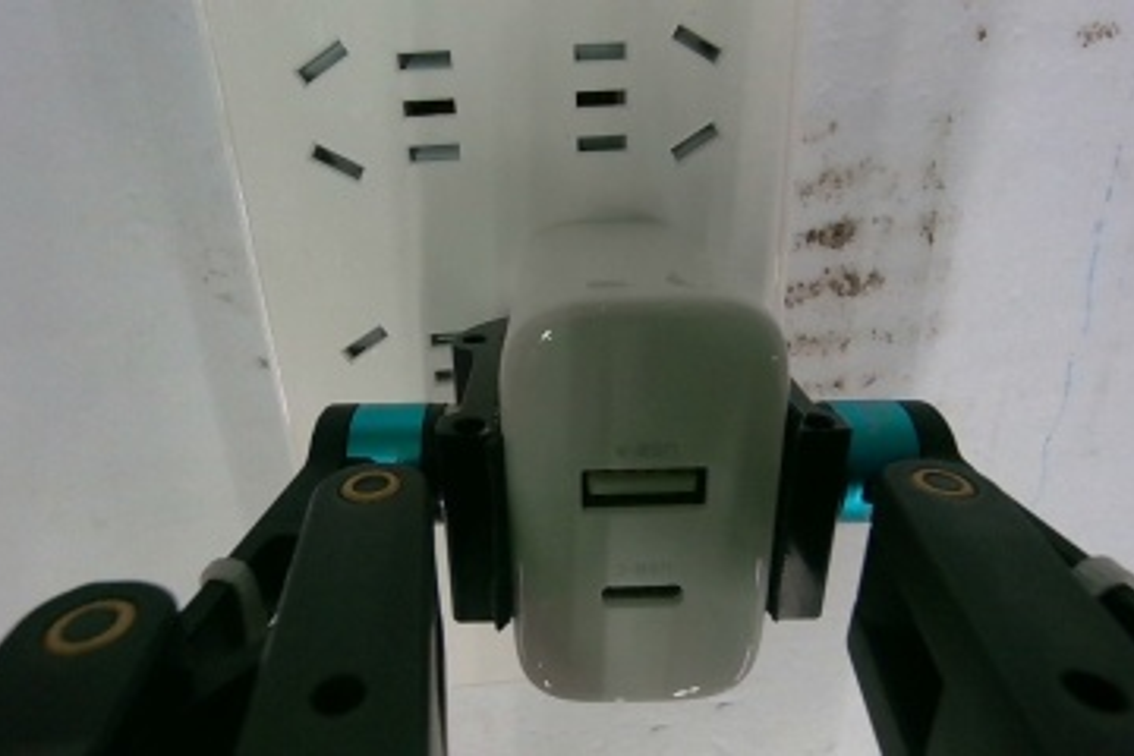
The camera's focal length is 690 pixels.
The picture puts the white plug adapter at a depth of 3 inches.
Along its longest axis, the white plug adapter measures 3 inches.
